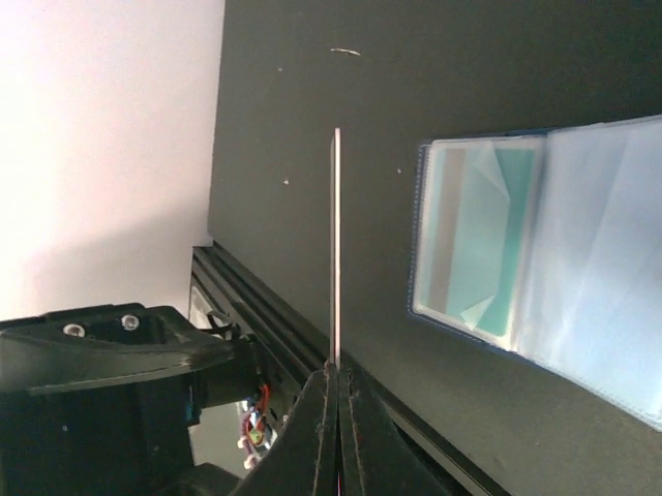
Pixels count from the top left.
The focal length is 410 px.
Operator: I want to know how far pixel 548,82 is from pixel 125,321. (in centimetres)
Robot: 20.4 centimetres
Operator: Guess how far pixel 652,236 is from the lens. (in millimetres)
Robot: 128 millimetres
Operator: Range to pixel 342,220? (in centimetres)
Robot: 30.4 centimetres
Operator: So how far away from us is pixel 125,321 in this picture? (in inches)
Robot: 6.4 inches
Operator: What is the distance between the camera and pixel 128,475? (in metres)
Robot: 0.156 metres
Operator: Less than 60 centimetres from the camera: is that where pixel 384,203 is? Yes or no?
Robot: yes
